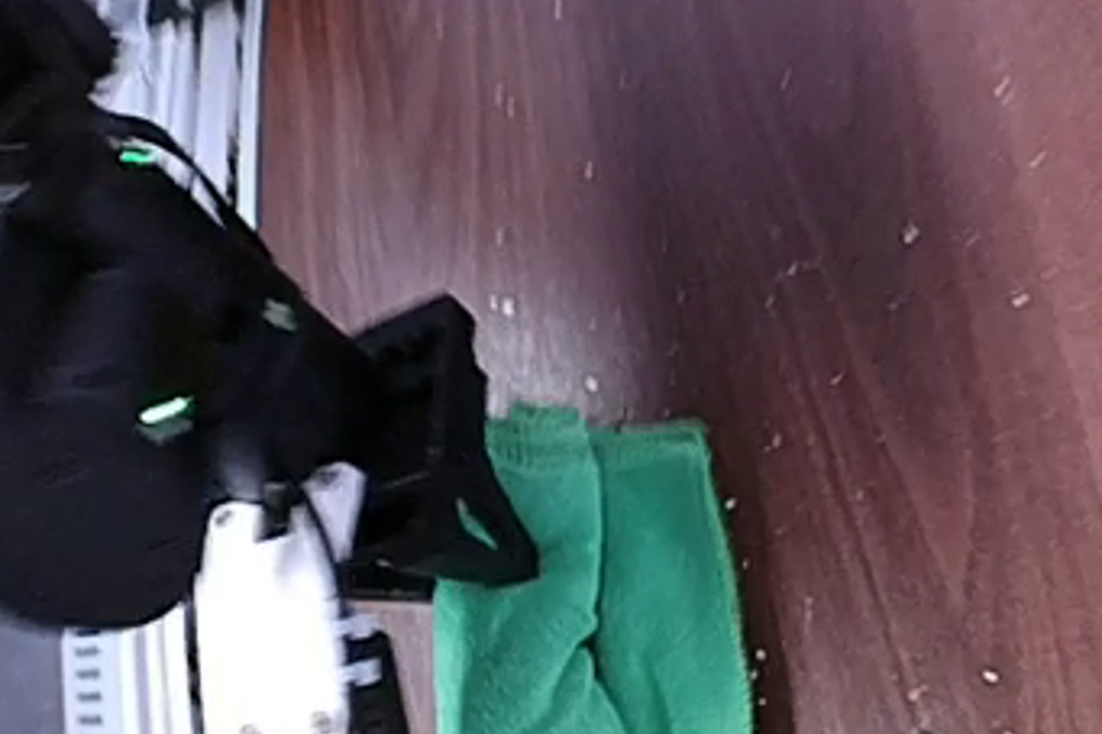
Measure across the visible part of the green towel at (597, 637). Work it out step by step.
Actual span ≈ 10.0 cm
Opposite edges: (438, 647), (738, 629)
Span in pixels = √((738 − 438)² + (647 − 629)²) = 301 px
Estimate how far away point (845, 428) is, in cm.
37.4
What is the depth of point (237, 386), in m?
0.249
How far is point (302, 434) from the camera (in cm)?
26.6
